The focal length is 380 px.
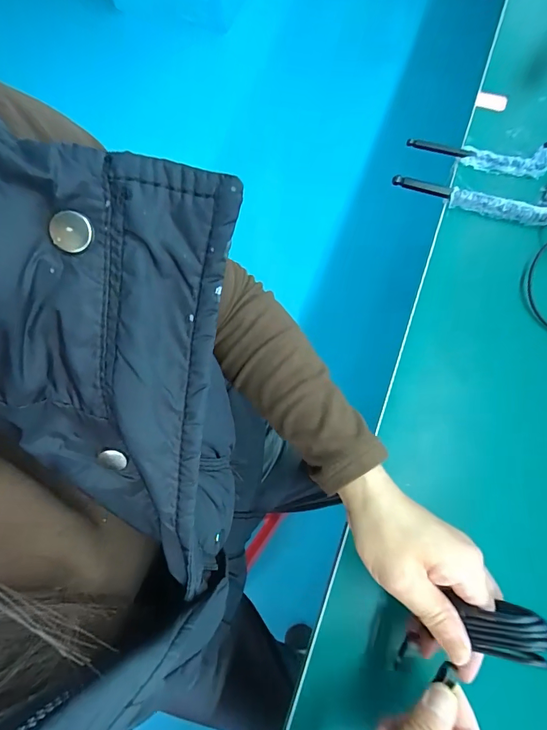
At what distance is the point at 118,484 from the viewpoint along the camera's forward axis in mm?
152

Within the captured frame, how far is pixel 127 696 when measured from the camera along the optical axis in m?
0.155

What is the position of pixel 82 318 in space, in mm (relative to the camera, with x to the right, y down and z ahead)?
(-55, -13, 110)

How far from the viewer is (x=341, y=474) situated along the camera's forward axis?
0.885ft

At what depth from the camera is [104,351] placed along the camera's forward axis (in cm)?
11.5

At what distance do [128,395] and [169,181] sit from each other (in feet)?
0.201

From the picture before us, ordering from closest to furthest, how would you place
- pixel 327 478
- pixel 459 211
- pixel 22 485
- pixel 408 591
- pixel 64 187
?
pixel 64 187
pixel 22 485
pixel 408 591
pixel 327 478
pixel 459 211

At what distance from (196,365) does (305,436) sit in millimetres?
183

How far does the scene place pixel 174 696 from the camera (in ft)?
1.401

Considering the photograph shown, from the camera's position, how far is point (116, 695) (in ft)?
0.499

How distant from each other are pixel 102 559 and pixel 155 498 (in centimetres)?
8.2

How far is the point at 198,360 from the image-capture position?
0.118 metres

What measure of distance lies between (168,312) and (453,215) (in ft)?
1.413

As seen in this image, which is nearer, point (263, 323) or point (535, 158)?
point (263, 323)

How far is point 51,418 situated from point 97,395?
0.078ft

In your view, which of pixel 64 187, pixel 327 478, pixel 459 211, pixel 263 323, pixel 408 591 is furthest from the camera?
pixel 459 211

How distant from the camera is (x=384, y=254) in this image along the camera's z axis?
1.736 feet

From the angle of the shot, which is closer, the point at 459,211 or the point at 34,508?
the point at 34,508

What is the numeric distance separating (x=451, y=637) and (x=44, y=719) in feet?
0.717

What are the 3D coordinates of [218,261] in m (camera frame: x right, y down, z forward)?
(-0.016, -0.029, 0.111)

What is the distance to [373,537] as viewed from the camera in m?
0.250

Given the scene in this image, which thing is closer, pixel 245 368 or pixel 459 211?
pixel 245 368

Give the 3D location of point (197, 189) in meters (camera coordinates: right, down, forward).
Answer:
(-0.021, -0.047, 0.107)
